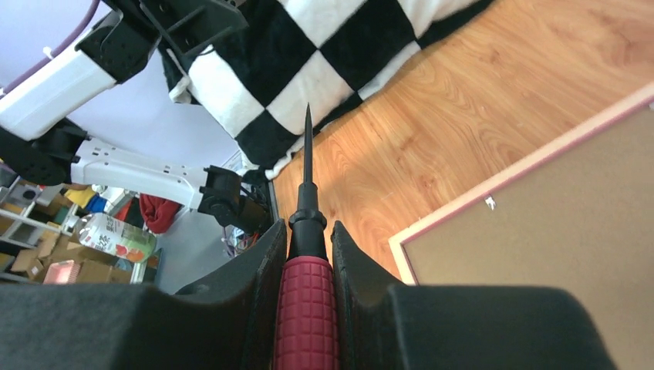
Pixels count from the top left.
Less than 200 centimetres between the lens and pixel (18, 192)? Answer yes or no.
=> yes
By how much does the camera's distance to pixel (436, 117) exceed its distance to pixel (317, 253), in centimetres? Just the number.
=> 40.1
Estimate the distance that separates pixel (342, 269) and pixel (355, 161). (Unit: centimetres) Just the number.
=> 50.9
